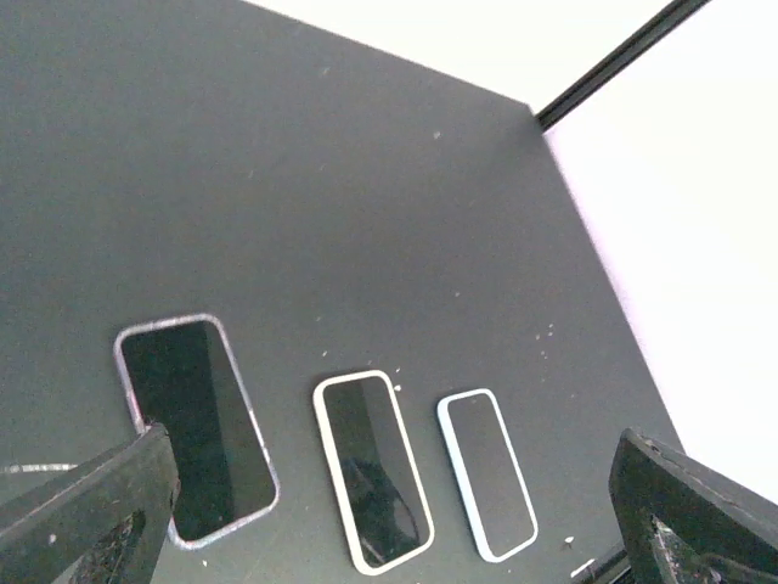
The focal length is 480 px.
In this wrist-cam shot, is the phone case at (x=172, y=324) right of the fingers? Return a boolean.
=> False
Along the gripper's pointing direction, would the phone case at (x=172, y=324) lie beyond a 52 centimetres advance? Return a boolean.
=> False
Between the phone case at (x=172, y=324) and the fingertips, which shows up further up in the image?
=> The phone case at (x=172, y=324)
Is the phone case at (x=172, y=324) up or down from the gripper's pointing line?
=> Down
